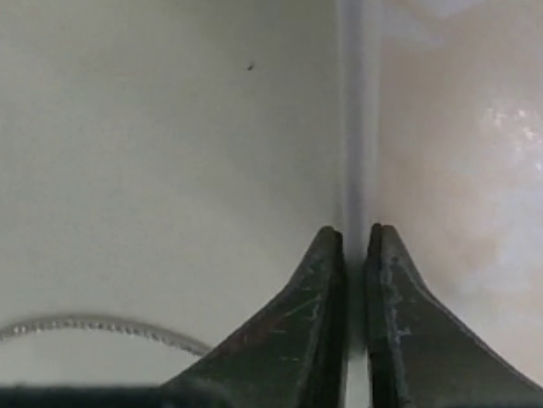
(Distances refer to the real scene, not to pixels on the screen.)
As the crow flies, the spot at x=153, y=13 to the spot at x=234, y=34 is 1.5 centimetres.
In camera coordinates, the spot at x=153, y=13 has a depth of 13.9 centimetres.
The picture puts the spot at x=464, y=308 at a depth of 19.0 centimetres.
